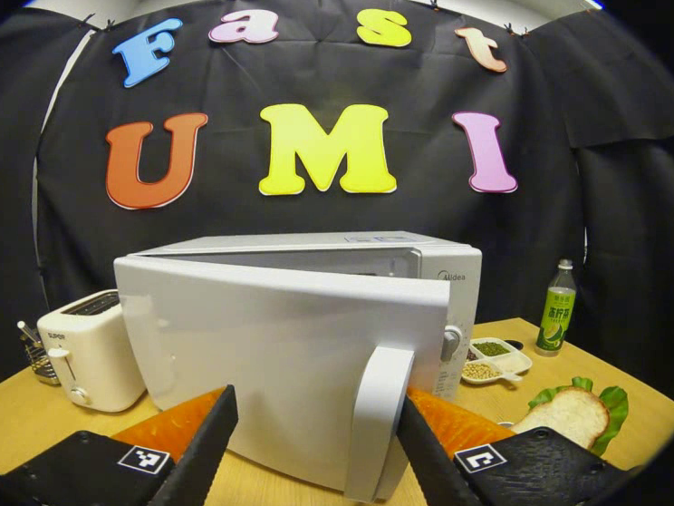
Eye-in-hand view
Given point [504, 104] and point [180, 346], the farther one from the lens is point [504, 104].
In this image, the depth of point [342, 464] is roughly 16.2 cm.
Measured from the camera, point [309, 175] is 72.2 cm away.
Point [120, 390] lies at roughly 27.8 cm from the camera.
The z-distance from the camera to point [197, 435] is 8.1 cm.
